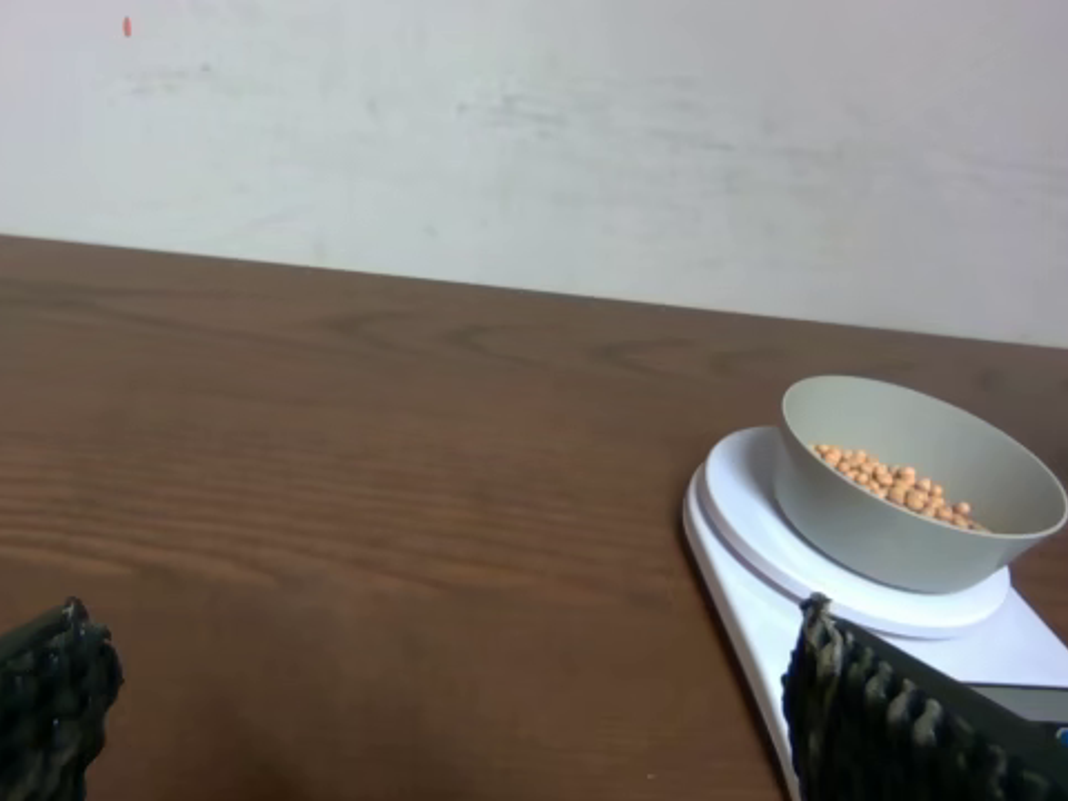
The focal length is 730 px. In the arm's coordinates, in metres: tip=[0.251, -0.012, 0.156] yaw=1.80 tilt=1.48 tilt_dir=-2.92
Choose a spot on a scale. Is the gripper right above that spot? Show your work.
Scale: at (973, 633)
Spot straight below the gripper: below the image
Error right in the image: about 0.247 m
Error up in the image: about 0.153 m
Image right, in the arm's axes = (cos(yaw), sin(yaw)) = (cos(1.80), sin(1.80)) = (-0.227, 0.974)
Image up, in the arm's axes = (-sin(yaw), cos(yaw)) = (-0.974, -0.227)
Move = error right * image right + error up * image up = 0.247 * (-0.227, 0.974) + 0.153 * (-0.974, -0.227) = (-0.205, 0.206) m
Target = tip + move = (0.251, -0.012) + (-0.205, 0.206) = (0.046, 0.194) m
Distance to move = sqrt((-0.205)^2 + 0.206^2) = 0.291 m
Lined up (within 0.02 m)? 0.291 >= 0.02, so no
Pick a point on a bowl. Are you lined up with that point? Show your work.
Bowl: at (868, 414)
Spot straight below the gripper: below the image
Error right in the image: about 0.229 m
Error up in the image: about 0.255 m
Image right, in the arm's axes = (cos(yaw), sin(yaw)) = (cos(1.80), sin(1.80)) = (-0.227, 0.974)
Image up, in the arm's axes = (-sin(yaw), cos(yaw)) = (-0.974, -0.227)
Move = error right * image right + error up * image up = 0.229 * (-0.227, 0.974) + 0.255 * (-0.974, -0.227) = (-0.300, 0.165) m
Target = tip + move = (0.251, -0.012) + (-0.300, 0.165) = (-0.049, 0.153) m
Distance to move = sqrt((-0.300)^2 + 0.165^2) = 0.342 m
Lined up (within 0.02 m)? 0.342 >= 0.02, so no
